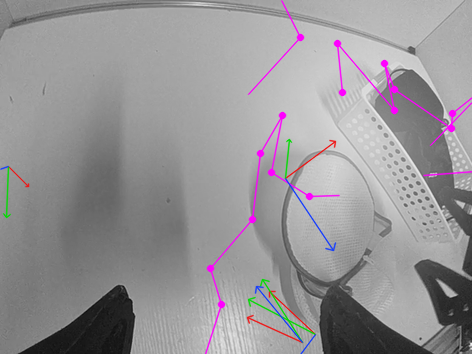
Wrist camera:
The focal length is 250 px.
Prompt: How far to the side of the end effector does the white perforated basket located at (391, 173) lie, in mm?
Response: 253 millimeters right to line up with the white perforated basket located at (391, 173).

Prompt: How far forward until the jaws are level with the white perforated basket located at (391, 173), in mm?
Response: 244 millimeters more.

